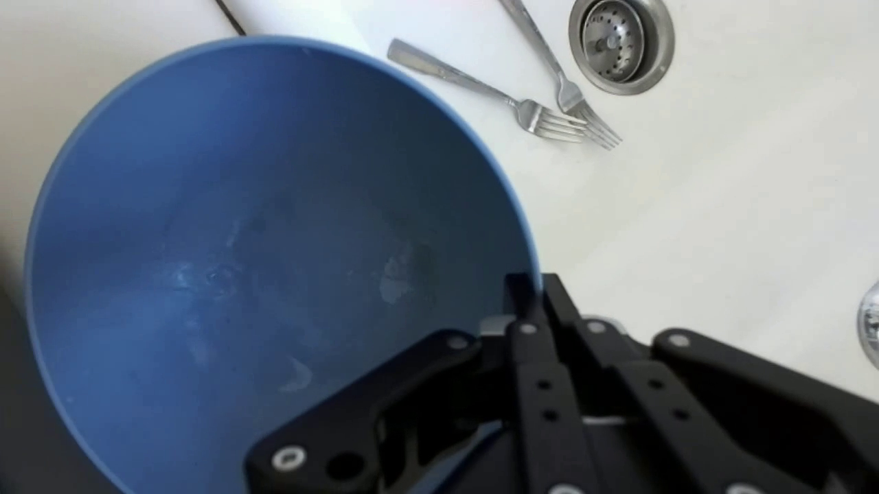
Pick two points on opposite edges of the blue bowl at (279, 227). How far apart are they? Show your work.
Real size ≈ 14.6 cm
Edge pixels: (45, 382), (446, 106)
Size in pixels = √((446 - 45)² + (382 - 106)²) = 487 px
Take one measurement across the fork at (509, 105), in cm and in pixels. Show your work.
Real size ≈ 19.1 cm
Edge pixels: (388, 52), (583, 138)
Size in pixels = √((583 - 388)² + (138 - 52)²) = 213 px
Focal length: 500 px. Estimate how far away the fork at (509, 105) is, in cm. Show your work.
Distance = focal length × real size / size in pixels = 500 × 19.1 / 213 = 44.8 cm
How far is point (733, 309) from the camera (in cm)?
46.8
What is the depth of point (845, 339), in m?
0.289
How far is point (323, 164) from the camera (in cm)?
19.3
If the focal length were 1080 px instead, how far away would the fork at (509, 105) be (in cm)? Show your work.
Distance = focal length × real size / size in pixels = 1080 × 19.1 / 213 = 96.8 cm
